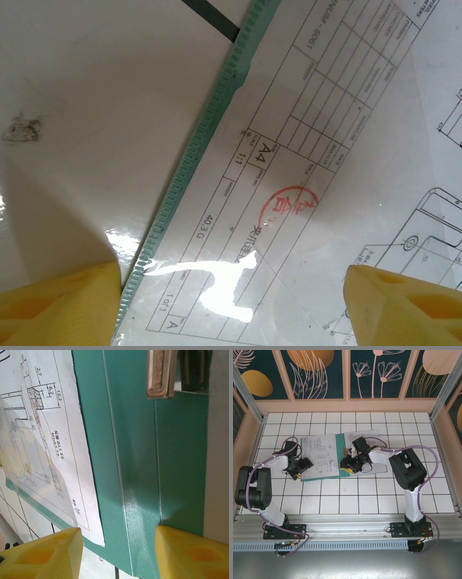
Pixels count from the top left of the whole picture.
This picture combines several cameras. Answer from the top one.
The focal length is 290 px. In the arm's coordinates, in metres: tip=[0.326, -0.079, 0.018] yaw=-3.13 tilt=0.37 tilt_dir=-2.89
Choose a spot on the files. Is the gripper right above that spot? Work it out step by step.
Files: at (303, 216)
Spot straight below the gripper: (223, 259)
Gap right in the image: about 0.031 m
Gap up in the image: about 0.012 m
Image right, in the arm's axes = (cos(yaw), sin(yaw)) = (cos(-3.13), sin(-3.13)) = (-1.000, -0.012)
Image up, in the arm's axes = (-sin(yaw), cos(yaw)) = (0.012, -1.000)
Move = gap right * image right + gap up * image up = 0.031 * (-1.000, -0.012) + 0.012 * (0.012, -1.000) = (-0.031, -0.012) m
Goal = tip + move = (0.326, -0.079) + (-0.031, -0.012) = (0.295, -0.091) m
Length of the move = sqrt((-0.031)^2 + (-0.012)^2) = 0.033 m
Lined up (within 0.02 m)? 0.033 >= 0.02, so no
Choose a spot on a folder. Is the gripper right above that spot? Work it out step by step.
Folder: at (209, 136)
Spot straight below the gripper: (223, 259)
Gap right in the image: about -0.003 m
Gap up in the image: about 0.045 m
Image right, in the arm's axes = (cos(yaw), sin(yaw)) = (cos(-3.13), sin(-3.13)) = (-1.000, -0.012)
Image up, in the arm's axes = (-sin(yaw), cos(yaw)) = (0.012, -1.000)
Move = gap right * image right + gap up * image up = -0.003 * (-1.000, -0.012) + 0.045 * (0.012, -1.000) = (0.004, -0.045) m
Goal = tip + move = (0.326, -0.079) + (0.004, -0.045) = (0.330, -0.124) m
Length of the move = sqrt(0.004^2 + (-0.045)^2) = 0.045 m
Lined up (within 0.02 m)? 0.045 >= 0.02, so no
